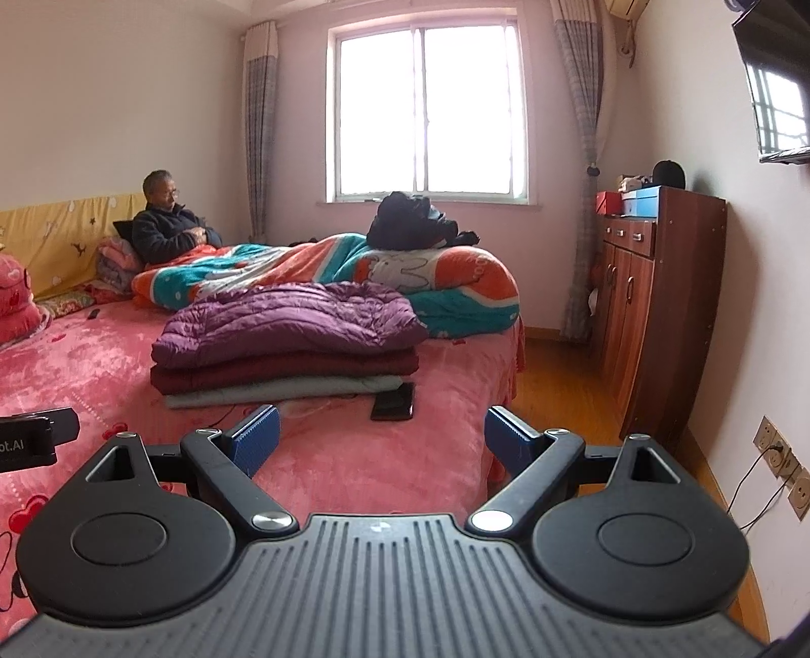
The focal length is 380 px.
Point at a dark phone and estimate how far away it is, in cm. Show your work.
Location: (392, 405)
Edge pixels: (374, 401), (412, 401)
Size in the image = 412 - 374 = 38 px
True size ≈ 6.0 cm
Depth = focal length * true size / size in the image = 380 * 6.0 / 38 = 60.0 cm
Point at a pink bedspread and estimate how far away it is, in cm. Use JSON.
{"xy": [341, 462], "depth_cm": 45.4}
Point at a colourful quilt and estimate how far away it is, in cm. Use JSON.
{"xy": [459, 291], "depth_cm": 84.1}
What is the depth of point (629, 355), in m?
1.151
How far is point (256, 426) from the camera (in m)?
0.111
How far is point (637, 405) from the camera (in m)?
1.076
